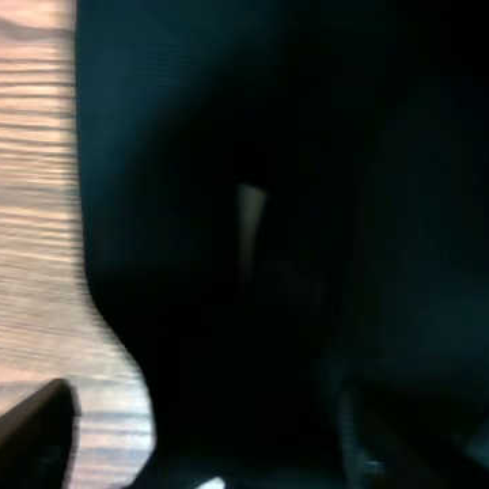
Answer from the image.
<question>What distance is the black garment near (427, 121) from the camera at? No need to be exact.</question>
<answer>15 centimetres.</answer>
<question>Please report the left/right offset of the black garment from the gripper. No need to be exact.</question>
<answer>Right: 7 centimetres.</answer>
<question>What up/down adjustment of the end effector, in its own frame, centers it on the black garment? No need to be exact.</question>
<answer>Up: 5 centimetres.</answer>
